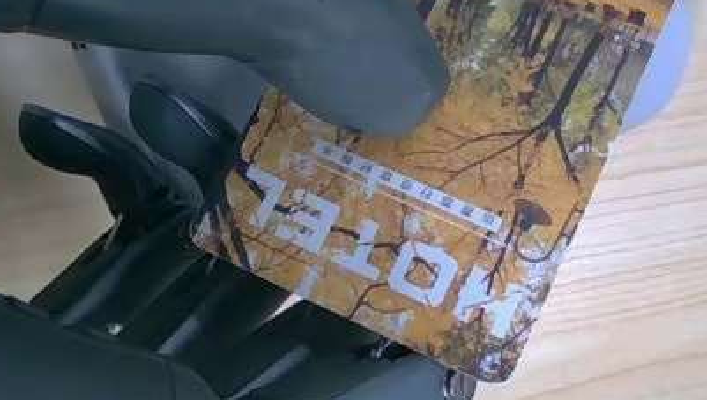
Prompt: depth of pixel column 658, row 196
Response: 20.6 cm.

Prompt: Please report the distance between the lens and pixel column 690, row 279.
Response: 21.5 cm.

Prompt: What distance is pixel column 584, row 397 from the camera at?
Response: 23.0 cm.

